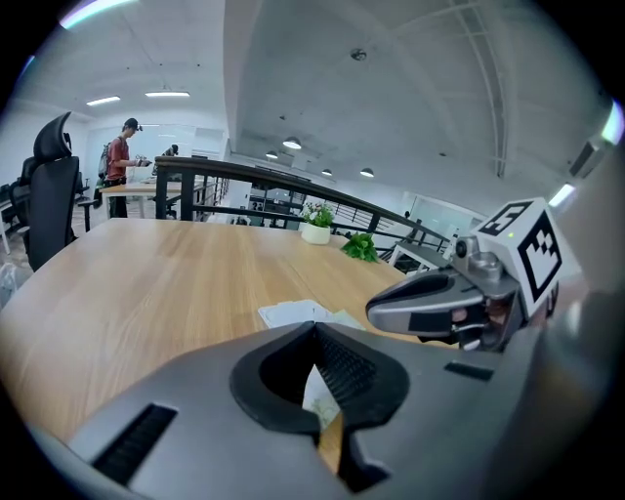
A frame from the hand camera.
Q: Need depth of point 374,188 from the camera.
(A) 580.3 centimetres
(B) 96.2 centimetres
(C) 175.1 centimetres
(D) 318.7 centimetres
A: A
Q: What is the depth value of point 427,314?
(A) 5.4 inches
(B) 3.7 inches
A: B
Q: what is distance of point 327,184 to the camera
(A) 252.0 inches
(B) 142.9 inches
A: A
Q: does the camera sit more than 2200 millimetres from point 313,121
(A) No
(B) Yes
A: B
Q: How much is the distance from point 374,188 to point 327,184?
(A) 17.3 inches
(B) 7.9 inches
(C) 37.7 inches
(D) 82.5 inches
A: D
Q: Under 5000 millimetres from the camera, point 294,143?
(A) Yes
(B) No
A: A
